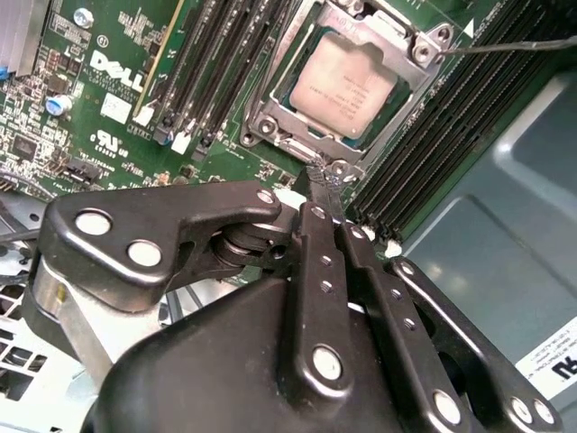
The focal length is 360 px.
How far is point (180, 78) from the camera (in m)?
0.174
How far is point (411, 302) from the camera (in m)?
0.096
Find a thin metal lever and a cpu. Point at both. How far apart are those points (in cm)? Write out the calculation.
Thin metal lever: at (505, 47), depth ~ 13.5 cm
Cpu: at (347, 83), depth ~ 17.4 cm
Gap in the image plane ~ 5.4 cm
Depth gap = 17.4 - 13.5 = 3.9 cm
Total distance = sqrt(gap in the image plane**2 + depth gap**2) = sqrt(5.4**2 + 3.9**2) = 6.7 cm
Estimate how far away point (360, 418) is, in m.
0.063
